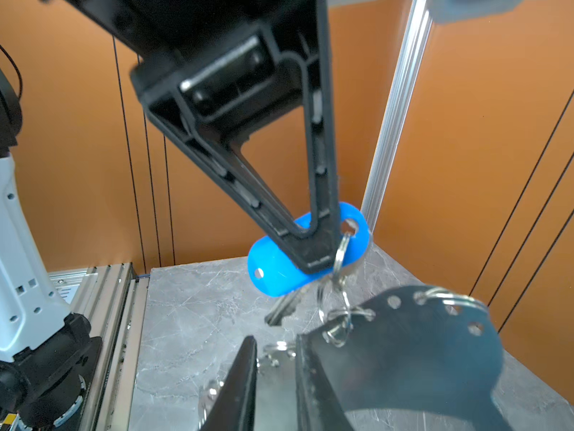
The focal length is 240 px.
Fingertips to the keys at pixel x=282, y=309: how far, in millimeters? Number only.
13
